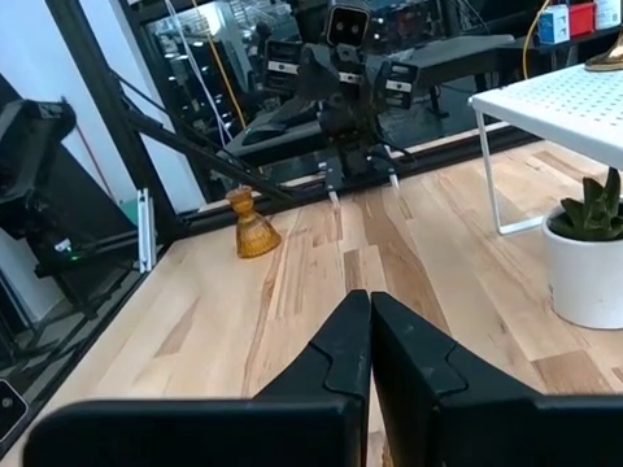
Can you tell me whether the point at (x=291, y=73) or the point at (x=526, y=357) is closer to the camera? point at (x=526, y=357)
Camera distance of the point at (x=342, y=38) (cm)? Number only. 49
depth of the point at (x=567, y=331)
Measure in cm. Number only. 31
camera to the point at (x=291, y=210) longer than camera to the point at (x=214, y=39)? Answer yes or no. no
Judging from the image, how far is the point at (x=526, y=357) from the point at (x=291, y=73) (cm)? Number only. 38
